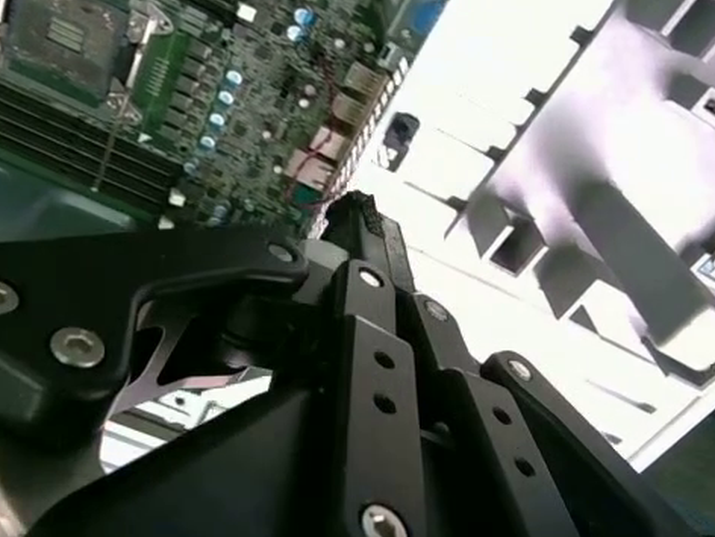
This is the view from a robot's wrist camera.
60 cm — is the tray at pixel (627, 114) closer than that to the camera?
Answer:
yes
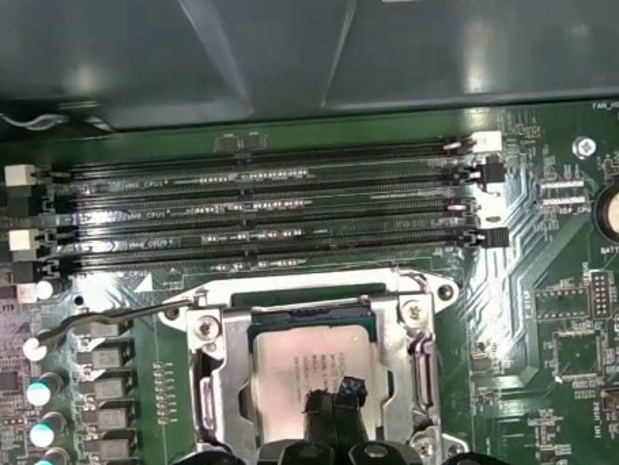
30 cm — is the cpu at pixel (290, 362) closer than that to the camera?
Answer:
yes
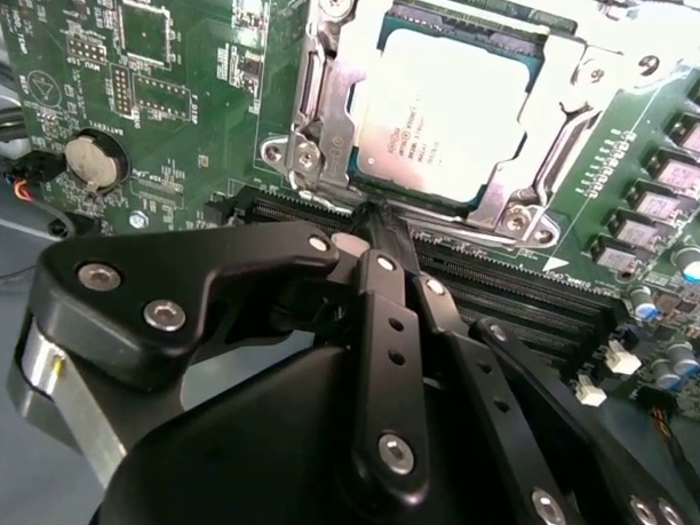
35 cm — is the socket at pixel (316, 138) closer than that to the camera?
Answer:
yes
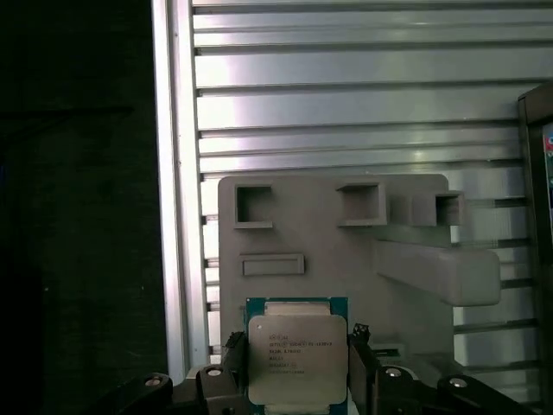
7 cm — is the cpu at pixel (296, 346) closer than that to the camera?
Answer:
no
